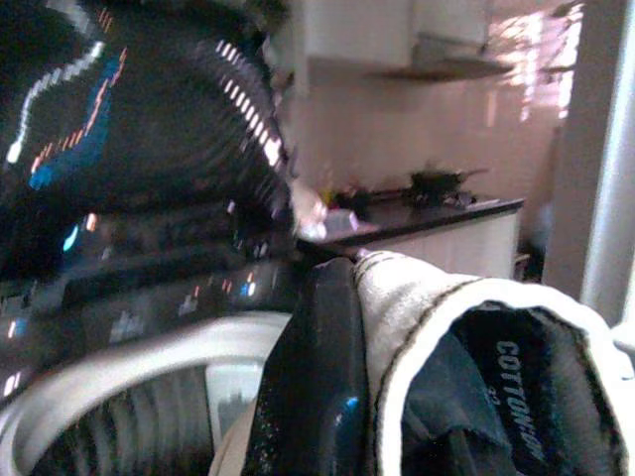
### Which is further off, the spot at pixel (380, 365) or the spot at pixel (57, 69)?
spot at pixel (57, 69)

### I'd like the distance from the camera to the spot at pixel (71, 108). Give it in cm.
45.6

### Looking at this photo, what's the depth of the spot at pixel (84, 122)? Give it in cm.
46.2

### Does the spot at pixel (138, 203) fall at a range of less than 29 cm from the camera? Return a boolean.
False

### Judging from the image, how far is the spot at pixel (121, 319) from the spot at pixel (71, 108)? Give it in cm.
25.7

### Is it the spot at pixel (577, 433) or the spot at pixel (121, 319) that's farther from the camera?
spot at pixel (121, 319)

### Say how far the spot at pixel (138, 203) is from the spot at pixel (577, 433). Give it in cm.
52.1

